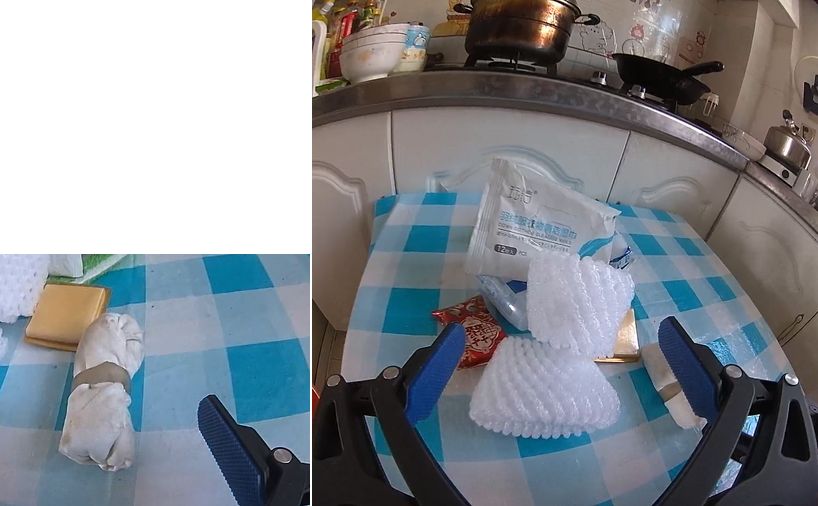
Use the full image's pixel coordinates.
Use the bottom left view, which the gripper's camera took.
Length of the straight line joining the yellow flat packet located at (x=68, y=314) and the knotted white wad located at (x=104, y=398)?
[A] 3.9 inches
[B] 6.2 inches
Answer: A
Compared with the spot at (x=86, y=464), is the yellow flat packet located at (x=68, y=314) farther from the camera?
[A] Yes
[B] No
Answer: A
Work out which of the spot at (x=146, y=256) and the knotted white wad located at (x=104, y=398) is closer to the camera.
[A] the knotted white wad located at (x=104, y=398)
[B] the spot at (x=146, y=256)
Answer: A
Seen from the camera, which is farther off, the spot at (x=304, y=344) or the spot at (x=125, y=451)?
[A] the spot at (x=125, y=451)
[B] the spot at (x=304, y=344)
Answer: B
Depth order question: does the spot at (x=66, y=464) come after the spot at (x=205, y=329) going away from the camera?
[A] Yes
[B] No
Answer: B
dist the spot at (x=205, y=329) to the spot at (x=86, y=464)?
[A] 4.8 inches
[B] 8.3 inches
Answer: A
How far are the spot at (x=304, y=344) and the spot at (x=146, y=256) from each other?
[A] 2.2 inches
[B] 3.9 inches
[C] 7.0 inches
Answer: C
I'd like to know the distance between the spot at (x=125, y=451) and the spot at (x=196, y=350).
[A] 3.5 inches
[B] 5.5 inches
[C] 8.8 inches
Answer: A
